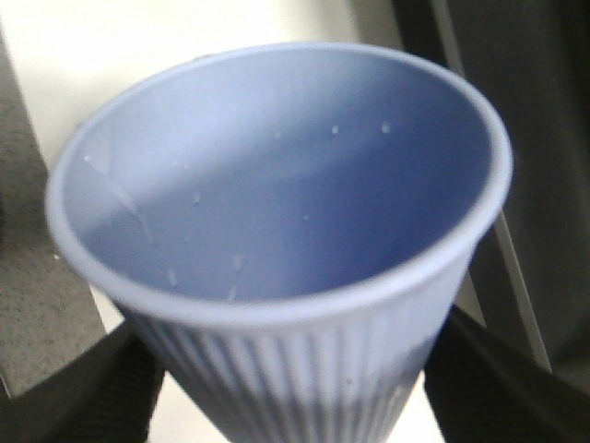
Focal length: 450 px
1. what is distance of the surface at <418, 298> to the camera
Report lengths in cm.
6.5cm
2. Camera-to-surface at <345, 415> range, in cm?
8.6cm
3. Depth estimate for the surface at <136, 237>, please. Report lengths in cm.
10.4cm
4. What's the length of the vector from the surface at <345, 415> to the surface at <575, 422>, in cm?
3.8cm
5. Which is the closer of the two, the surface at <575, 422> or the surface at <156, 150>?
the surface at <575, 422>
6. Estimate the distance between the camera and the surface at <475, 425>. Report lengths in cm.
8.8cm
